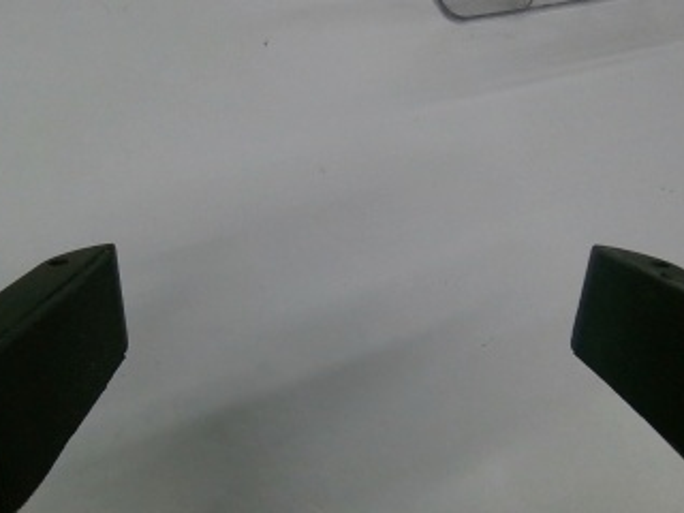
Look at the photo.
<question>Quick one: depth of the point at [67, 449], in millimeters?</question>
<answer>115</answer>
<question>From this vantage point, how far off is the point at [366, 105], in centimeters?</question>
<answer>18.5</answer>
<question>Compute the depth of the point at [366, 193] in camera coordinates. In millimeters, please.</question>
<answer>168</answer>
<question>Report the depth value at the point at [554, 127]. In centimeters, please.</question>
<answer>20.1</answer>
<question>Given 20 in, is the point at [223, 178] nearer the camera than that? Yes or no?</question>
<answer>yes</answer>
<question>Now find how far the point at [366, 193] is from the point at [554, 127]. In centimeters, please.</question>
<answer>9.4</answer>
